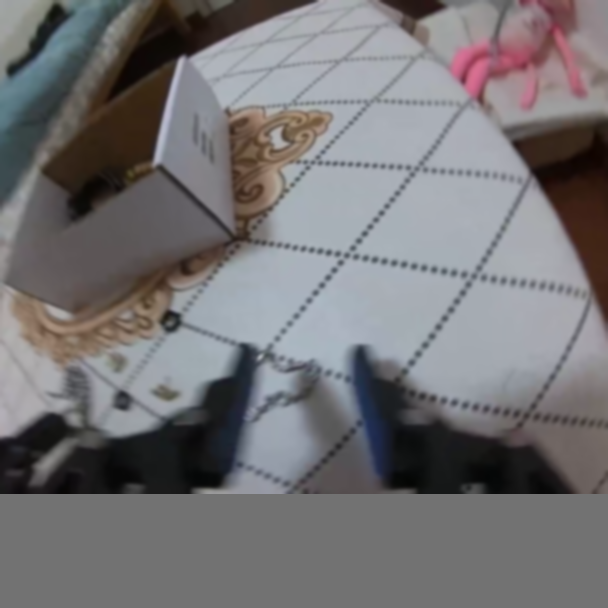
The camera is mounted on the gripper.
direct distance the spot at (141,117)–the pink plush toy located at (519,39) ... 66 centimeters.
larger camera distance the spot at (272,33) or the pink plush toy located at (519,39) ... The pink plush toy located at (519,39).
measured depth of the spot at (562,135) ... 44 centimeters.
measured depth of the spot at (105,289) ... 20 centimeters.
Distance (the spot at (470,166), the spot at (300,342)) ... 13 centimeters.
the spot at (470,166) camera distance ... 16 centimeters.
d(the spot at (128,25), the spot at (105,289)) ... 124 centimeters.
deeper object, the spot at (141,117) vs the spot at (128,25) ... The spot at (128,25).
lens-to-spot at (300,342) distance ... 15 centimeters.
